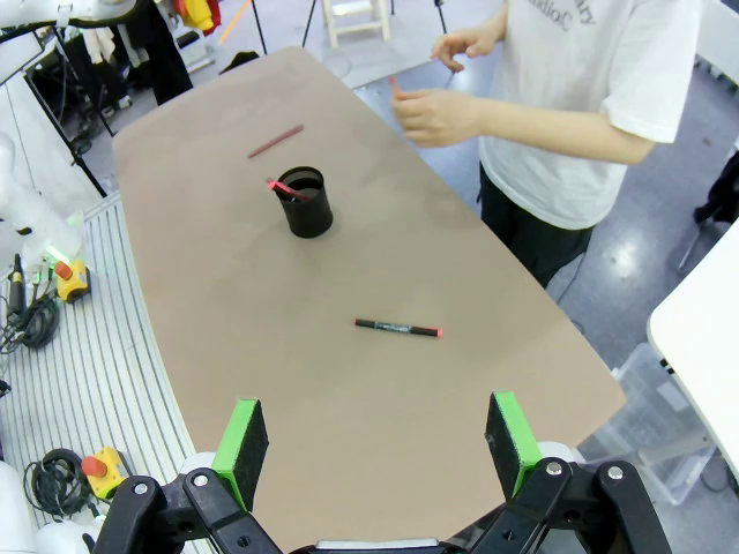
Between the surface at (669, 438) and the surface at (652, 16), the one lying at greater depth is the surface at (669, 438).
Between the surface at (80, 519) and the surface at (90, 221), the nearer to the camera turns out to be the surface at (80, 519).
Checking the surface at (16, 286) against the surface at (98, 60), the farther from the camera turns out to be the surface at (98, 60).
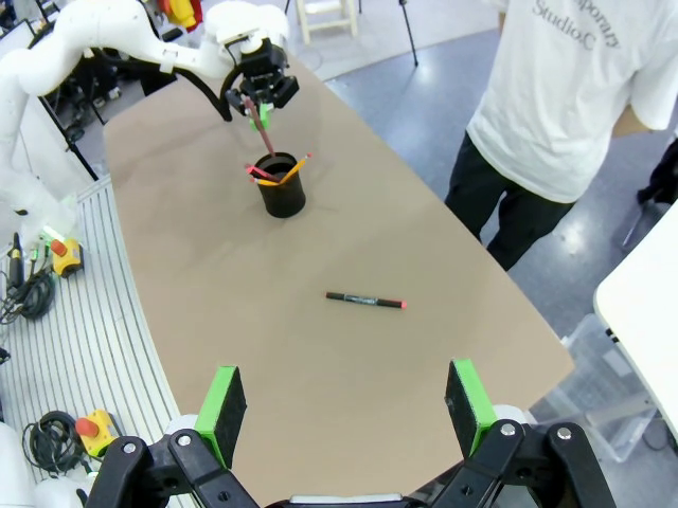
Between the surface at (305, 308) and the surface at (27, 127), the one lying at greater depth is the surface at (27, 127).
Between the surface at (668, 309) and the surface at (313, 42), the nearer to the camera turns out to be the surface at (668, 309).
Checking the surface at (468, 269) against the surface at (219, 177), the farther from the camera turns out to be the surface at (219, 177).
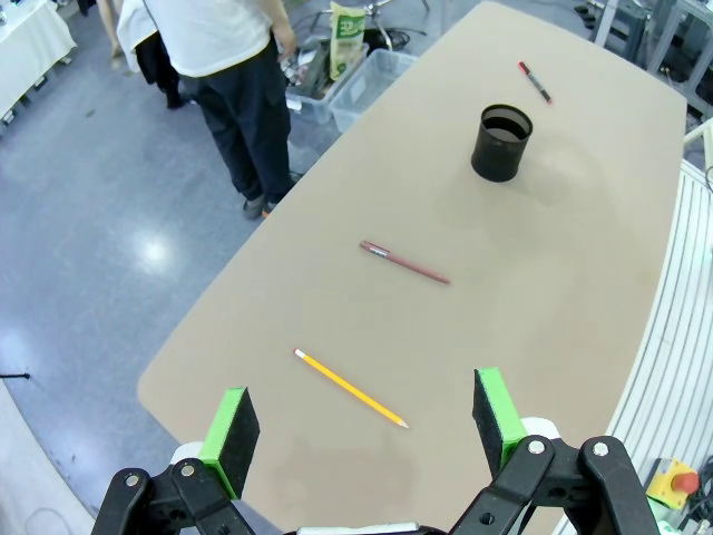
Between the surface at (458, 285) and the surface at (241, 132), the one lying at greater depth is the surface at (241, 132).
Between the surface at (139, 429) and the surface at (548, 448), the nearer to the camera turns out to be the surface at (548, 448).
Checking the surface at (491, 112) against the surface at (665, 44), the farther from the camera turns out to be the surface at (665, 44).
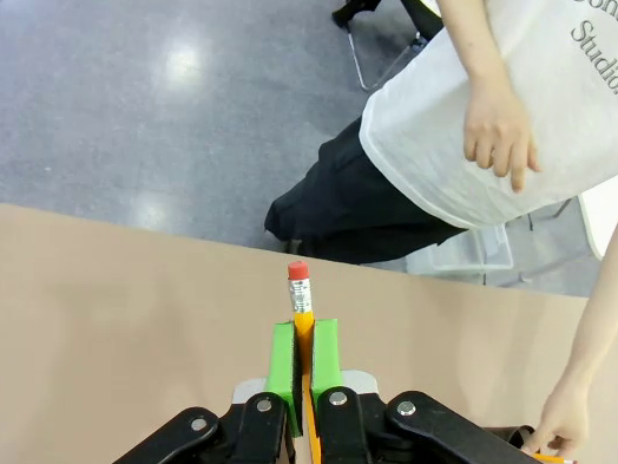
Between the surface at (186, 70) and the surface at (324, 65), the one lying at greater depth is the surface at (324, 65).
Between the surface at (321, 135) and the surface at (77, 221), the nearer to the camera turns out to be the surface at (77, 221).
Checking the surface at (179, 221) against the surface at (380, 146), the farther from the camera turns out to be the surface at (179, 221).
